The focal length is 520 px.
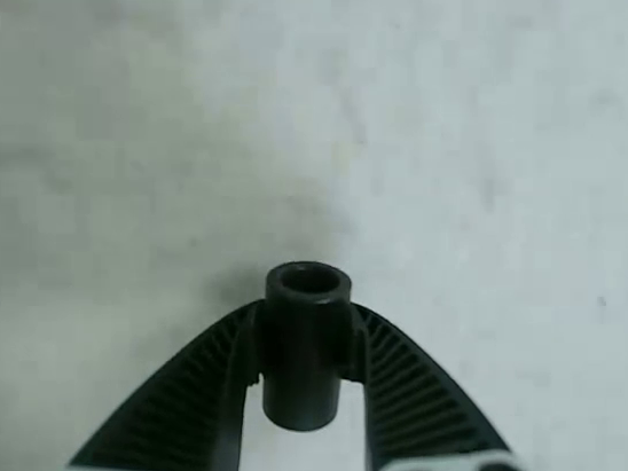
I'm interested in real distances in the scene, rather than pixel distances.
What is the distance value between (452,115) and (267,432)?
3.96 inches

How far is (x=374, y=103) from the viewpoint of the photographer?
0.435ft

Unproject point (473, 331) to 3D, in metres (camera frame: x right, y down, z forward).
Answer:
(0.045, 0.027, 0.144)

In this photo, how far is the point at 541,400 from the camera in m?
0.149

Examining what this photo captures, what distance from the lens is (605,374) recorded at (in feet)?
0.486

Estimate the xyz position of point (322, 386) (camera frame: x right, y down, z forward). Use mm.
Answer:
(2, 36, 123)

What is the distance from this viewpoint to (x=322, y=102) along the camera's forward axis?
13.2cm

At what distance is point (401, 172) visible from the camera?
0.136 metres

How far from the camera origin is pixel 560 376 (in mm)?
148

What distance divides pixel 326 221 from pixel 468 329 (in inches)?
2.00

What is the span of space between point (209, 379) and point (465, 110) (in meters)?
0.091

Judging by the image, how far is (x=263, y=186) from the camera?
135 mm

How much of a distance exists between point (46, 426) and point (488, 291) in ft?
0.417

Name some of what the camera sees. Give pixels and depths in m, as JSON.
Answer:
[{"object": "black sleeve", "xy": [303, 359], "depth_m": 0.119}]

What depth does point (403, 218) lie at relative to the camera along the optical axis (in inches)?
5.44
